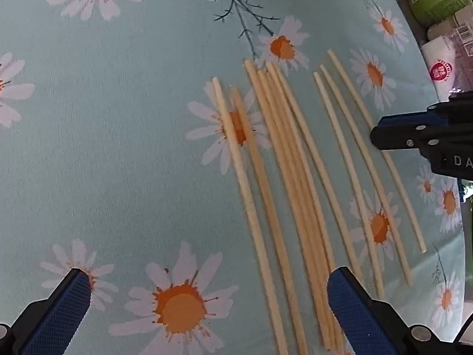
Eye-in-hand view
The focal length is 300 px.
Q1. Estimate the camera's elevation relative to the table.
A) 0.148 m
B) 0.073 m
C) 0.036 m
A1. A

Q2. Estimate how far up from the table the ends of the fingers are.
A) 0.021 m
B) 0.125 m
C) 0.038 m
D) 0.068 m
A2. A

